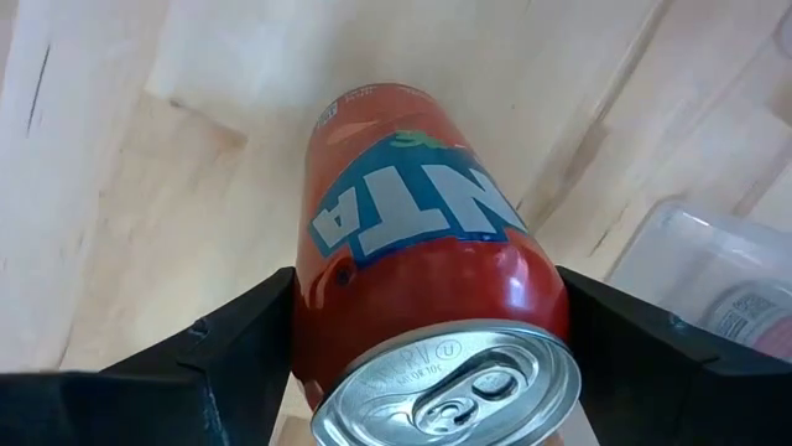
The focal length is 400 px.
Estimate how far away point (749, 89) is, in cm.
20.0
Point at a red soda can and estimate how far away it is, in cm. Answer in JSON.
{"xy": [436, 364], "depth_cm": 7.2}
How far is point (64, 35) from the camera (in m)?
0.150
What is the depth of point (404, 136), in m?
0.110
